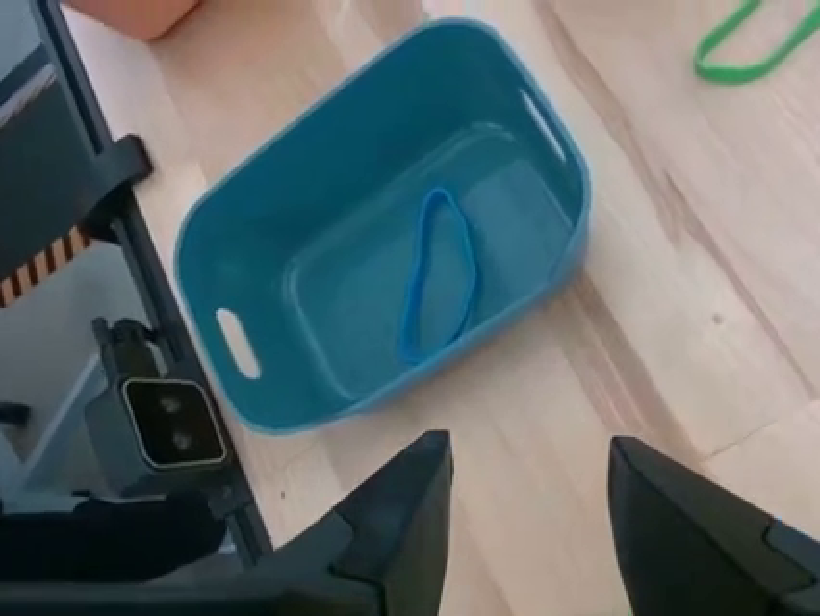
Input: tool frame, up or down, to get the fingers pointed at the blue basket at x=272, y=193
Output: Up
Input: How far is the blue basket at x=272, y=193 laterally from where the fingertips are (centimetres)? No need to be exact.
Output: 9cm left
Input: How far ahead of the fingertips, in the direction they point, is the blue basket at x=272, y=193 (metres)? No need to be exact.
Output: Approx. 0.17m
